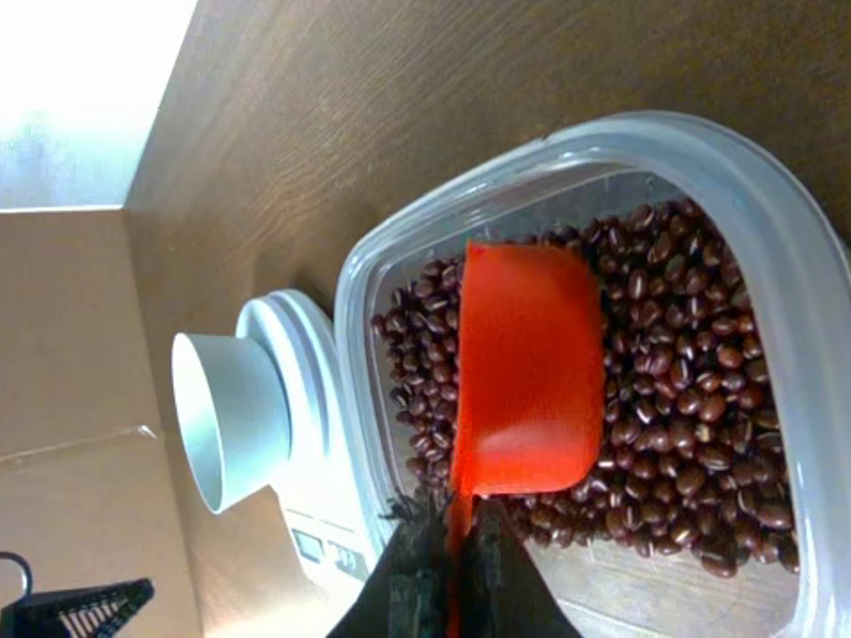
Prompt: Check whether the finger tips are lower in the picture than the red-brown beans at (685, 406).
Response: Yes.

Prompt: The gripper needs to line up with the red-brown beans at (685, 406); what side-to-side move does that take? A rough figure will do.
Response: About 2 inches right.

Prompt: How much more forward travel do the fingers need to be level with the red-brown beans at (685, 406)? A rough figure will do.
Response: Looks like 2 inches.

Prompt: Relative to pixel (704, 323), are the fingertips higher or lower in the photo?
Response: The fingertips are lower in the photo.

